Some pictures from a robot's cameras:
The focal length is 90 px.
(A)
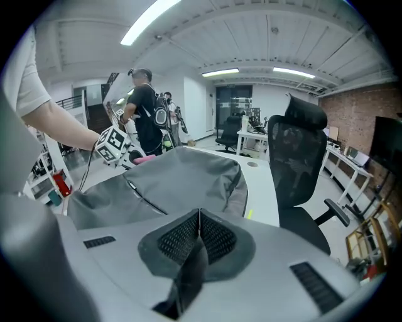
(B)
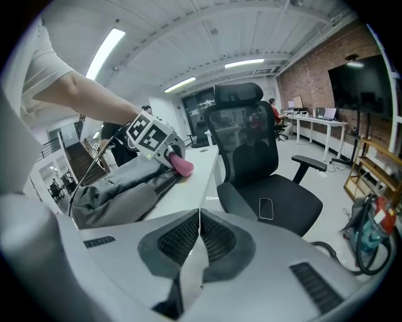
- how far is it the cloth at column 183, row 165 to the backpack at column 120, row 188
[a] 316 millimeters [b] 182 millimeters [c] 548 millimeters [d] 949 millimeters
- [b] 182 millimeters
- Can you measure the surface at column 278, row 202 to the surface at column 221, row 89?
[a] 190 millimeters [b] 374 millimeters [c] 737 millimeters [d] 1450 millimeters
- [c] 737 millimeters
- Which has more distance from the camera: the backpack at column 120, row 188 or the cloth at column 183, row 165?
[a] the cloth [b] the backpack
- [a] the cloth
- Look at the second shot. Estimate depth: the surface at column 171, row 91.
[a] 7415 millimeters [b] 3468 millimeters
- [b] 3468 millimeters
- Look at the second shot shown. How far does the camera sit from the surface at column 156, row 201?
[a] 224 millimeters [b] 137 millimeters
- [a] 224 millimeters
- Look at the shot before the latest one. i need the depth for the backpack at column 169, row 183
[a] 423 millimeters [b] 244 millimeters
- [b] 244 millimeters
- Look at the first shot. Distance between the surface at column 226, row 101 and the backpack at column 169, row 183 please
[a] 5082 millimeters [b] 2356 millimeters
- [a] 5082 millimeters
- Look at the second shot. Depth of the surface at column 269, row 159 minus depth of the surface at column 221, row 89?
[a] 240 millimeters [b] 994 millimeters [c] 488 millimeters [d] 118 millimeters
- [d] 118 millimeters
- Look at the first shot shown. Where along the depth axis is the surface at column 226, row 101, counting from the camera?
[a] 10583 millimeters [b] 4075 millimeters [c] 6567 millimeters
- [b] 4075 millimeters
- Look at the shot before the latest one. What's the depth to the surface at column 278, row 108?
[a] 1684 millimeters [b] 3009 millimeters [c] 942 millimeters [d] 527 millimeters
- [b] 3009 millimeters
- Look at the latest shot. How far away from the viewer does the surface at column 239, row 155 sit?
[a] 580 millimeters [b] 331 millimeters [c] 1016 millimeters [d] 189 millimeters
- [a] 580 millimeters
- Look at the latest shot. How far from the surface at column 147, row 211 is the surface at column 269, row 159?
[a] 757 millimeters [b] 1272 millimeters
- [a] 757 millimeters
